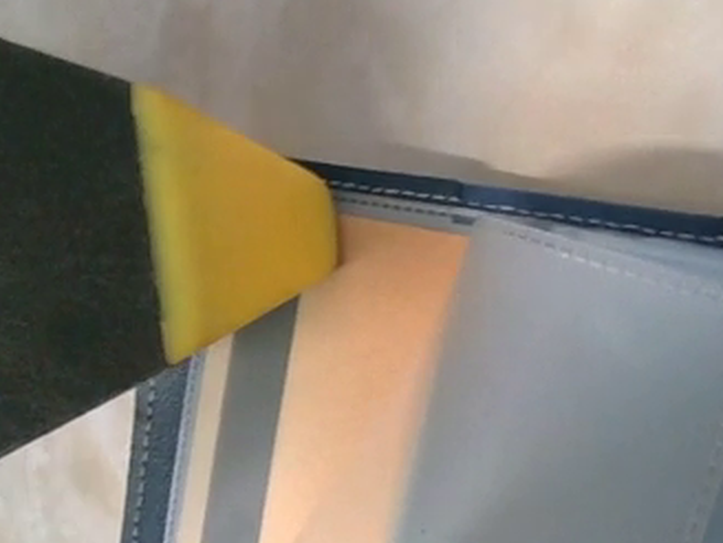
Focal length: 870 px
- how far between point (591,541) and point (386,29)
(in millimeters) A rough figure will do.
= 97
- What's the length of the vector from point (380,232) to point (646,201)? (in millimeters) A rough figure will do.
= 45
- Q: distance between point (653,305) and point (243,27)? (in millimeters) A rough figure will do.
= 120
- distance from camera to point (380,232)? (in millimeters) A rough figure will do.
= 144
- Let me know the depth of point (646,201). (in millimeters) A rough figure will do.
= 118
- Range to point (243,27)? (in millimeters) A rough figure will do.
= 193
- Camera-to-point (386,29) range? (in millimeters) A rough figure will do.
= 160
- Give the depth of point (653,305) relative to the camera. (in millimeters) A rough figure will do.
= 106
